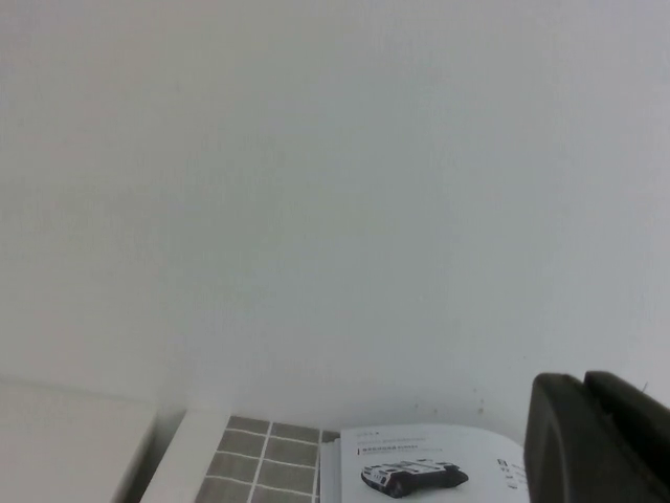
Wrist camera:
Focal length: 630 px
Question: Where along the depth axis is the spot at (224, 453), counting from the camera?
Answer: Its depth is about 56.3 cm.

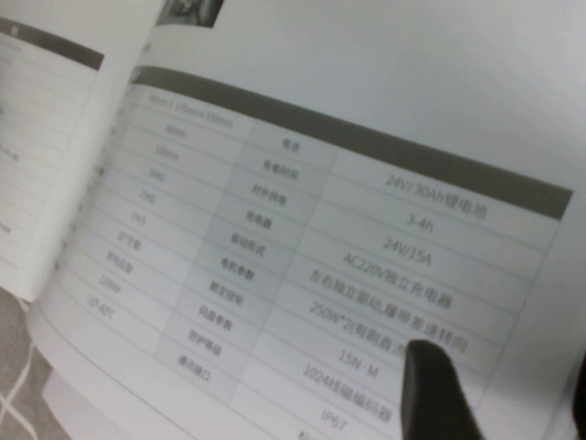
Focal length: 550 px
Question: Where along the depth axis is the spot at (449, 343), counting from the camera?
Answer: Its depth is about 13.6 cm.

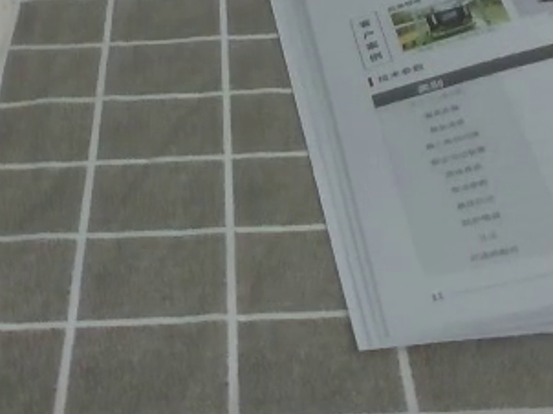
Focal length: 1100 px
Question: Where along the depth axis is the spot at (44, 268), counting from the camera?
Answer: Its depth is about 36.8 cm.

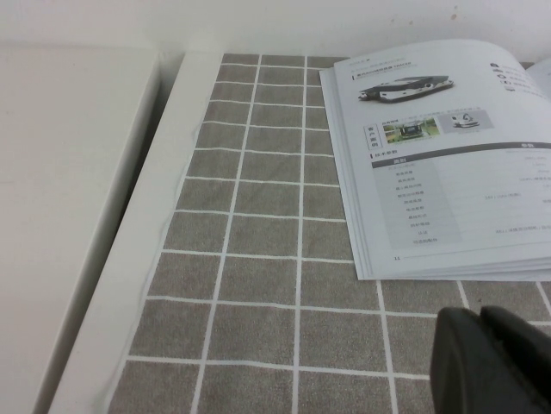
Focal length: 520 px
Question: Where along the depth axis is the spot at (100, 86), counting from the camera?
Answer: Its depth is about 52.1 cm.

